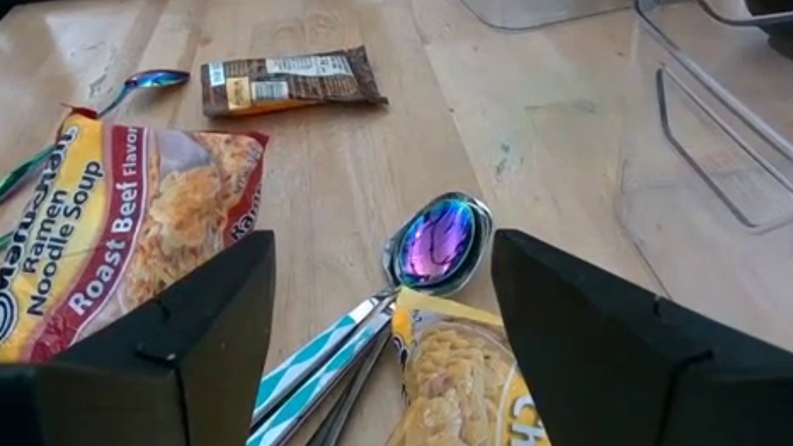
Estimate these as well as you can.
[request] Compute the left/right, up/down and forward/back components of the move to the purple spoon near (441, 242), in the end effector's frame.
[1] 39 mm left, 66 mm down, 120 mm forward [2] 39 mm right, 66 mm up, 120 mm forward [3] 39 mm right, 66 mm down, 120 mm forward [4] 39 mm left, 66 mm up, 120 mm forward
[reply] [3]
